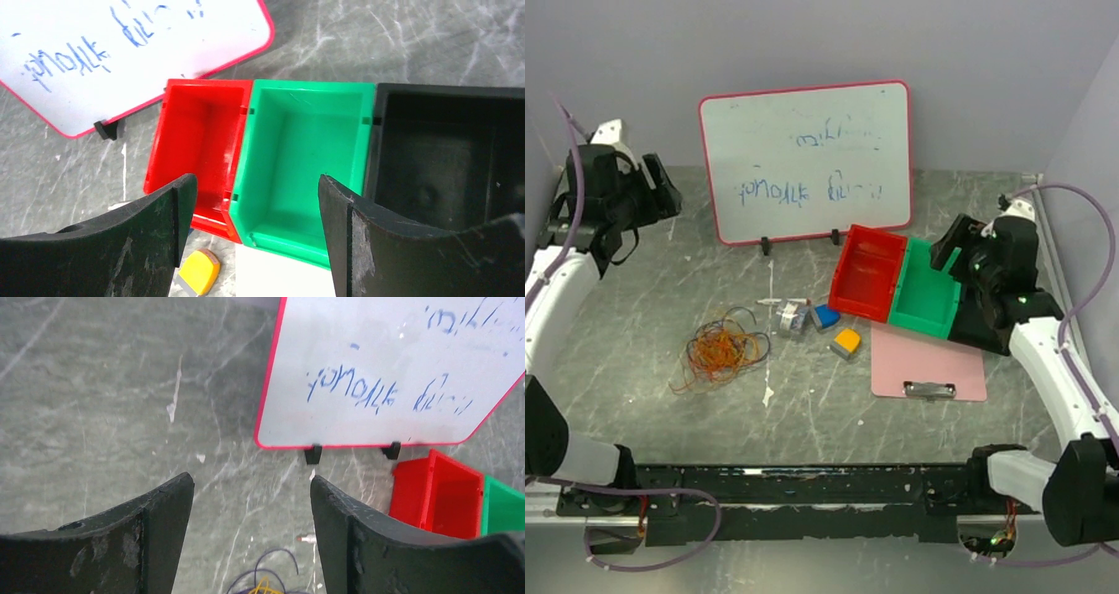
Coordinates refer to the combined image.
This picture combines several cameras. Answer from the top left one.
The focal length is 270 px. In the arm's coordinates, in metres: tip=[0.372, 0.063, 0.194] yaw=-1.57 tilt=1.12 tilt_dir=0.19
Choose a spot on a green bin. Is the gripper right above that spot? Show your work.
Green bin: at (303, 161)
Going straight down, the gripper lands at: (321, 194)
Gap right in the image ≈ -0.020 m
Gap up in the image ≈ 0.040 m
Image right, in the arm's axes = (cos(yaw), sin(yaw)) = (cos(-1.57), sin(-1.57)) = (0.001, -1.000)
Image up, in the arm's axes = (-sin(yaw), cos(yaw)) = (1.000, 0.001)
Move = gap right · image right + gap up · image up = -0.020 · (0.001, -1.000) + 0.040 · (1.000, 0.001) = (0.040, 0.020) m
Target = tip + move = (0.372, 0.063) + (0.040, 0.020) = (0.412, 0.083) m
Length of the move = √(0.040² + 0.020²) = 0.045 m
Lined up (within 0.02 m)? 0.045 ≥ 0.02, so no
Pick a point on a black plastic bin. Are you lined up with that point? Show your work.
Black plastic bin: at (445, 155)
Going straight down, the gripper lands at: (321, 194)
Gap right in the image ≈ 0.129 m
Gap up in the image ≈ 0.036 m
Image right, in the arm's axes = (cos(yaw), sin(yaw)) = (cos(-1.57), sin(-1.57)) = (0.001, -1.000)
Image up, in the arm's axes = (-sin(yaw), cos(yaw)) = (1.000, 0.001)
Move = gap right · image right + gap up · image up = 0.129 · (0.001, -1.000) + 0.036 · (1.000, 0.001) = (0.036, -0.129) m
Target = tip + move = (0.372, 0.063) + (0.036, -0.129) = (0.408, -0.066) m
Length of the move = √(0.036² + (-0.129)²) = 0.134 m
Lined up (within 0.02 m)? 0.134 ≥ 0.02, so no
